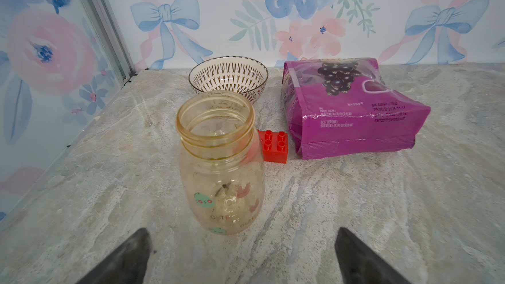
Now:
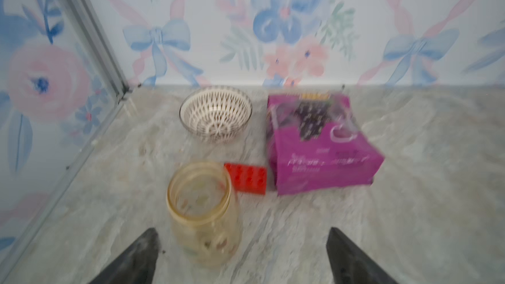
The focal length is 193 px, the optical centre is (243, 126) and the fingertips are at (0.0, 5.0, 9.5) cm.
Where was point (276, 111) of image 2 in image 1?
[295, 72]
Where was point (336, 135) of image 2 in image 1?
[369, 89]
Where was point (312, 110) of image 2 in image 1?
[337, 68]
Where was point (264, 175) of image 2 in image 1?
[285, 139]
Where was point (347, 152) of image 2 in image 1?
[384, 104]
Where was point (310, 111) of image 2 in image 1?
[335, 68]
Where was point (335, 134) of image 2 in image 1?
[367, 87]
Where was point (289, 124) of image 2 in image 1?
[312, 82]
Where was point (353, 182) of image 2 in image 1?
[392, 143]
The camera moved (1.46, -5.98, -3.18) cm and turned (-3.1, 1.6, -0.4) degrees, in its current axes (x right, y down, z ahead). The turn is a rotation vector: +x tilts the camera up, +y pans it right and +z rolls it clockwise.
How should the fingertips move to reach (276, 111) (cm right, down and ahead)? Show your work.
Match in image 1: (295, 72)
Lens distortion: small
Corrected for the turn = (295, 72) rotated by (3.1, -1.6, 0.4) degrees = (290, 61)
Disparity in y = 61 − 111 = -50 px
Pixels from centre = 61 − 126 = -65 px
Depth = (focal length × move down − pixels from centre × move ahead) / disparity = (193 × (-5.98) − (-65) × (-3.18)) / (-50) = (-1154.14 − 206.7) / (-50) = -1360.84 / (-50) = 27.2 cm
Right of the camera ≈ 4.5 cm
Down from the camera ≈ -1.9 cm
From the fingertips = (right, down, depth) − fingertips = (4.5, -1.9, 27.2) − (0.0, 5.0, 9.5) = (4.5, -6.9, 17.7) cm
Between the fingers? no
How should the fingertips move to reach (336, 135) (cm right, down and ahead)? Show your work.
Match in image 1: (369, 89)
Lens distortion: small
Corrected for the turn = (369, 89) rotated by (3.1, -1.6, 0.4) degrees = (363, 80)
Disparity in y = 80 − 135 = -55 px
Pixels from centre = 80 − 126 = -46 px
Depth = (focal length × move down − pixels from centre × move ahead) / disparity = (193 × (-5.98) − (-46) × (-3.18)) / (-55) = (-1154.14 − 146.28) / (-55) = -1300.42 / (-55) = 23.6 cm
Right of the camera = (x − centre x) × depth / focal length = (336 − 243) × 23.6 / 193 = 11.4 cm
Down from the camera = (y − centre y) × depth / focal length = (135 − 126) × 23.6 / 193 = 1.1 cm
From the fingertips = (right, down, depth) − fingertips = (11.4, 1.1, 23.6) − (0.0, 5.0, 9.5) = (11.4, -3.9, 14.1) cm
Between the fingers? no
